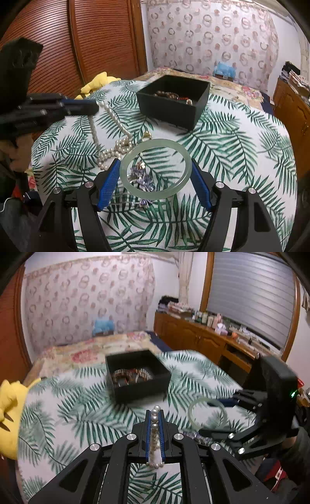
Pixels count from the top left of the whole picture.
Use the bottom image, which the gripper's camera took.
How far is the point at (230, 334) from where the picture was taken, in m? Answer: Close to 1.249m.
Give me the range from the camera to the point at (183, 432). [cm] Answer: Roughly 21.7cm.
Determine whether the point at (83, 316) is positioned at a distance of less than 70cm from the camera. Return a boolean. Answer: False
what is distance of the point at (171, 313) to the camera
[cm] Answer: About 171.0cm.
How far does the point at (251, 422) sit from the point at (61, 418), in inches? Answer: Somewhere around 18.9in.
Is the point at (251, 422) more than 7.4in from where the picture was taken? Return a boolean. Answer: True
